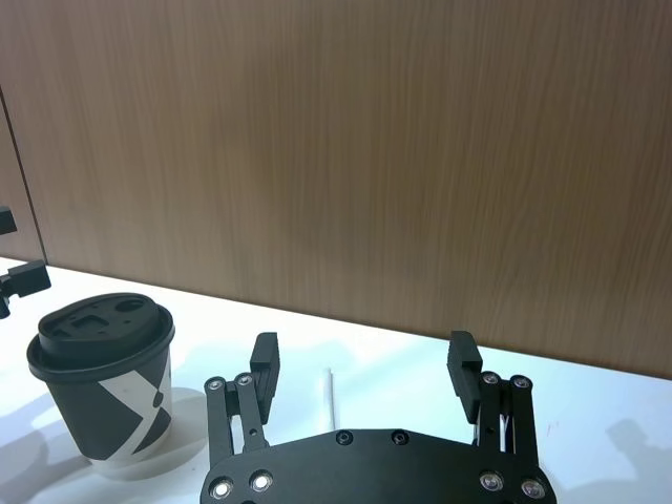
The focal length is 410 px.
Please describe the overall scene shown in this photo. A black two-fingered gripper extends over a white surface, with a lidded dark and white cup standing to the left and a thin white stick-like object lying between the fingers. A brown wood-grain panel fills the background, and part of another black mechanical device is visible at the left edge.
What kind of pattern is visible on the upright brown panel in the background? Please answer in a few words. Fine vertical wood grain
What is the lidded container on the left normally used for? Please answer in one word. Drinking
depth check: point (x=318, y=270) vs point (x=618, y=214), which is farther point (x=318, y=270)
